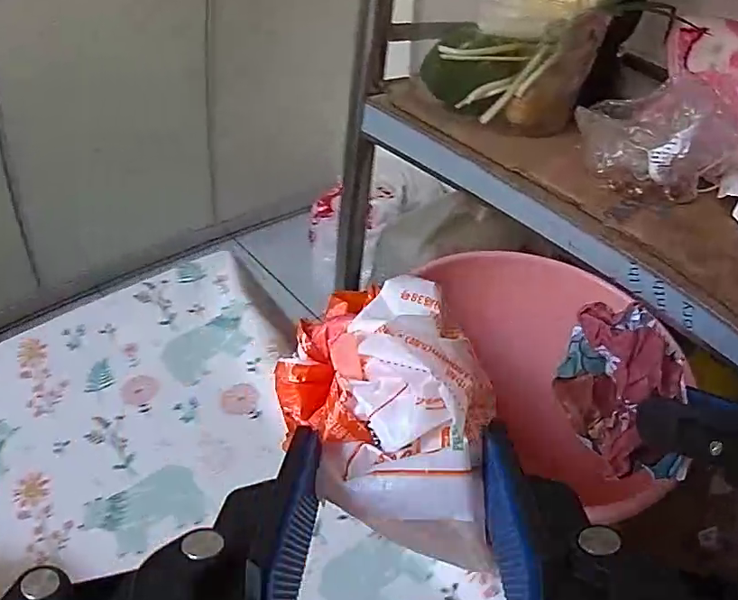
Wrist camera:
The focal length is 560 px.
i need the depth for the point at <515, 274>
(Unit: centimetres) No need to be exact. About 42 cm
Estimate the distance between the camera and the point at <318, 266>. (Unit: centimetres) No need to be exact. About 108 cm
The point at <176, 440> and the point at <153, 19>: which is further from the camera? The point at <153, 19>
depth of the point at <164, 18>
(Unit: centimetres) No need to be exact. About 82 cm
Give the 3D distance separating the point at <164, 18> and the point at <515, 274>. (Unit: centimetres) No need to be exact. About 77 cm
Camera distance of the point at <666, 185>? (Unit: centimetres) No need to be exact. About 43 cm
Has the point at <543, 171> got more than 28 cm of space between it and the camera? (Y/N) Y
